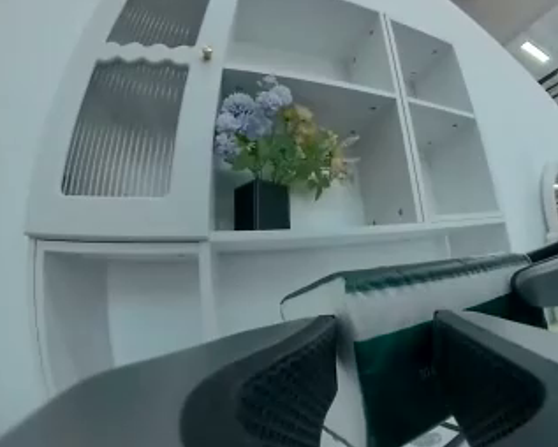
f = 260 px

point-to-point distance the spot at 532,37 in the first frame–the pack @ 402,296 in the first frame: 6118 mm
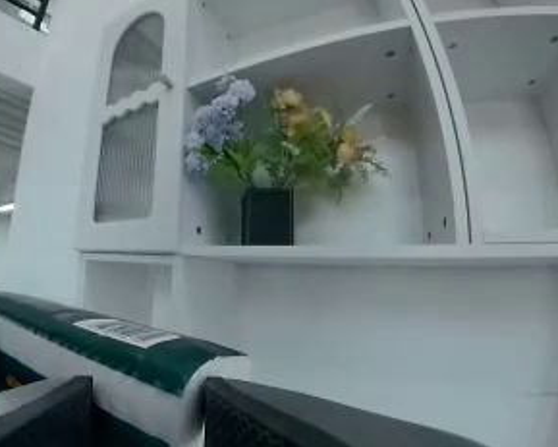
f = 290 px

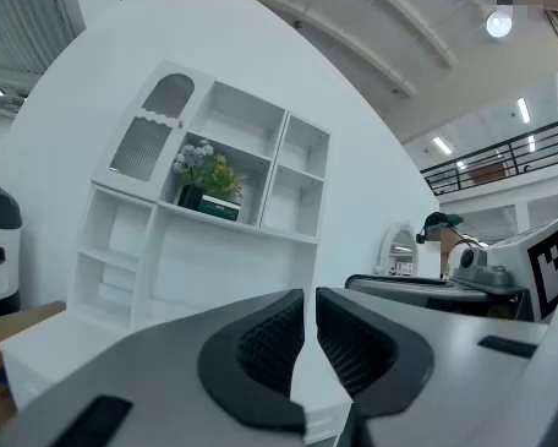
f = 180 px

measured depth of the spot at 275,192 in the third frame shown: 1048 mm
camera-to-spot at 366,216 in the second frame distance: 622 mm
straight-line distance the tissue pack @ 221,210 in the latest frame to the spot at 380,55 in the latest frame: 5518 mm
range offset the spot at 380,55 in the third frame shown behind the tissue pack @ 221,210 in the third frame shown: 2372 mm
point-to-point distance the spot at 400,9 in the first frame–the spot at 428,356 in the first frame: 1482 mm
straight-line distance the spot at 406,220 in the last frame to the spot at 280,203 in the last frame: 1145 mm
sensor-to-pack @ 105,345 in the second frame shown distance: 92 mm
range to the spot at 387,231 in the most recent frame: 1373 mm
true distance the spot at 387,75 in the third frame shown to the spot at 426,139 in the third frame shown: 2136 mm
